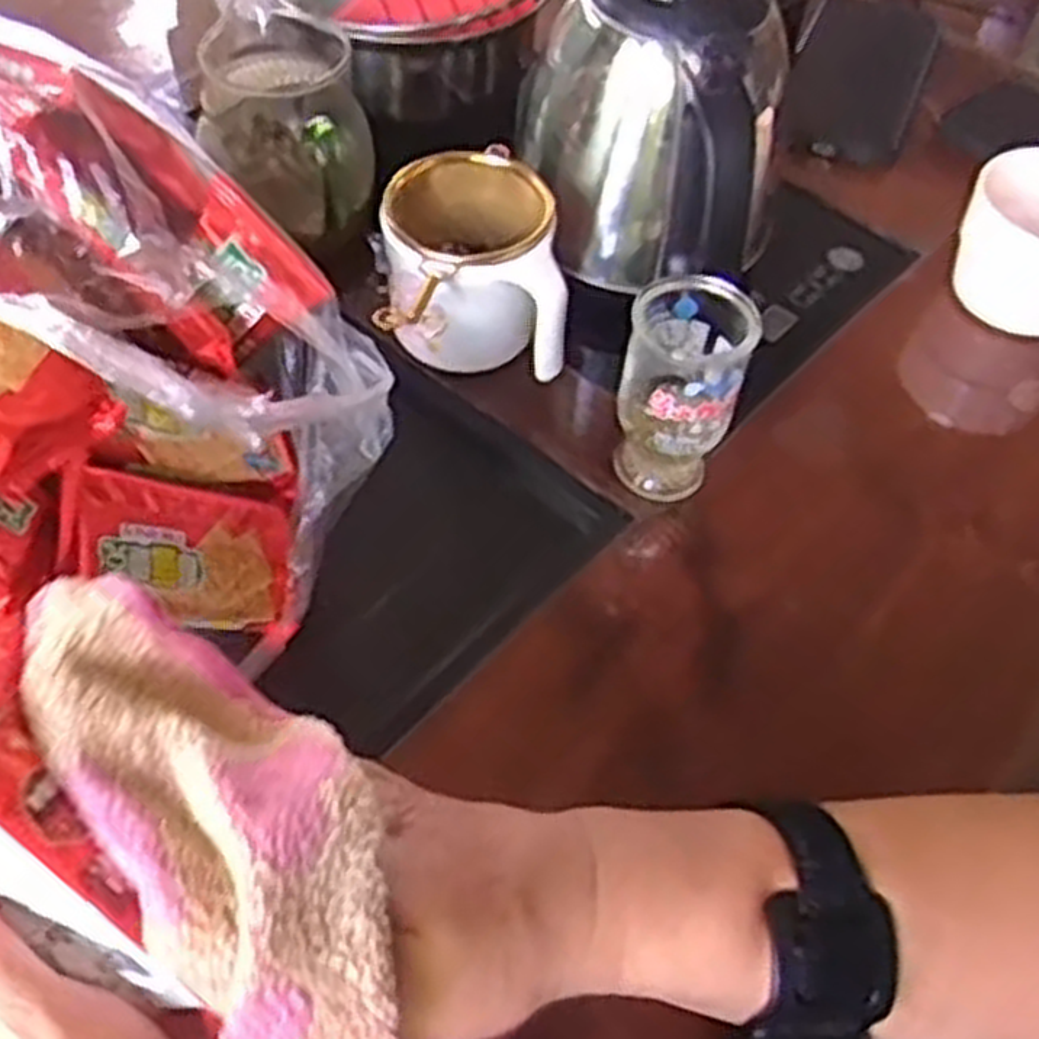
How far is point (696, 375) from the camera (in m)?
0.46
